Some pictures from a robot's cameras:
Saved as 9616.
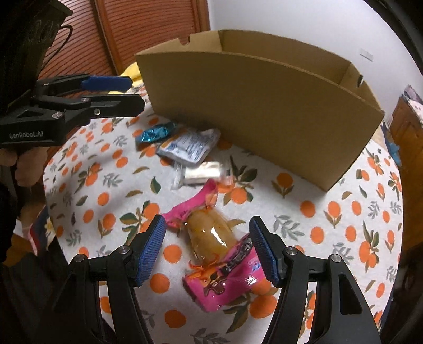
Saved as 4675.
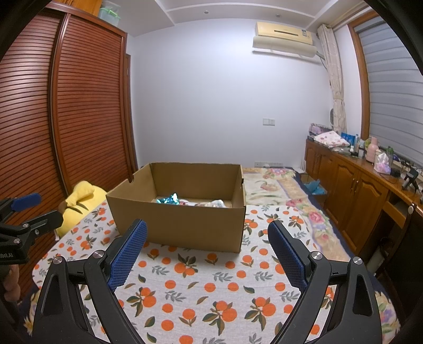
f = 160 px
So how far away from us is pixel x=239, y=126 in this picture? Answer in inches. 80.9 in
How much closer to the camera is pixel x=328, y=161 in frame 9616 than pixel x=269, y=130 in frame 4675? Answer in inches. 74.2 in
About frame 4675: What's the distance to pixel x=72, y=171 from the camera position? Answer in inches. 27.8 in
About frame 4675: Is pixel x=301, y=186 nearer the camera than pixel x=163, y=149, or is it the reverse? pixel x=301, y=186
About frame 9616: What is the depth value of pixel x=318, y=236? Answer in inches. 5.2 in
